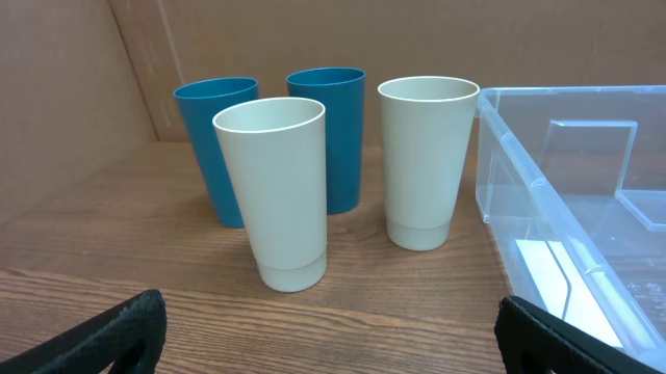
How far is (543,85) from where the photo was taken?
1.690ft

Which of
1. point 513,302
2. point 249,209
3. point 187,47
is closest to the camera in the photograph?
point 513,302

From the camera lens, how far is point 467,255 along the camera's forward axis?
35.5 cm

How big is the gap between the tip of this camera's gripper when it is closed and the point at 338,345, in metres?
0.201

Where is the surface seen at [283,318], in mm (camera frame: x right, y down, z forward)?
(-45, 116, 299)

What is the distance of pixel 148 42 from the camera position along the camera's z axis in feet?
2.051

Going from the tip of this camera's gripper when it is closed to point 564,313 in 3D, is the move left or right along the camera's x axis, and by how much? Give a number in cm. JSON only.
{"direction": "right", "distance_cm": 11.9}

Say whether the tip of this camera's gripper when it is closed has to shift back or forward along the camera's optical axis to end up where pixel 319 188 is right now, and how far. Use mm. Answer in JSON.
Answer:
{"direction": "forward", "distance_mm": 196}

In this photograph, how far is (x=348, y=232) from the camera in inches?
15.86

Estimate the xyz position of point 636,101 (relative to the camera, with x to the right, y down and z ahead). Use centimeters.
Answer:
(31.8, -9.2, 35.2)

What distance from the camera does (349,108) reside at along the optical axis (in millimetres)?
366

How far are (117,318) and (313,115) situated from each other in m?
0.241

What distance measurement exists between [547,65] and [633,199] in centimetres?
22.6

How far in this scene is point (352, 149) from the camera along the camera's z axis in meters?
0.399

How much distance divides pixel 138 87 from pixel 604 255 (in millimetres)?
801

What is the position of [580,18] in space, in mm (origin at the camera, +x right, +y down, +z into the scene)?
(340, -236, 463)

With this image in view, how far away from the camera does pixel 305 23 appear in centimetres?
54.4

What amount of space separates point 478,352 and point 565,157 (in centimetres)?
26.0

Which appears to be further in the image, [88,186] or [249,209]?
[88,186]

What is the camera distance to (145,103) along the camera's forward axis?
2.295 ft

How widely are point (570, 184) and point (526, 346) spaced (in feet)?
1.316

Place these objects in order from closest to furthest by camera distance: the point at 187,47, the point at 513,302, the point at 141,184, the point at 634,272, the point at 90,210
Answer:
the point at 513,302 < the point at 634,272 < the point at 90,210 < the point at 141,184 < the point at 187,47

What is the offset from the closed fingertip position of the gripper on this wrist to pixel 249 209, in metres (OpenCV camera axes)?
(-0.069, -0.016, 0.183)

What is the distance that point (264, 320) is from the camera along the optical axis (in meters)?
0.298

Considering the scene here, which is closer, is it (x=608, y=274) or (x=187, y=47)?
(x=608, y=274)

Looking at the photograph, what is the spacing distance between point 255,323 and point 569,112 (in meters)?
0.385
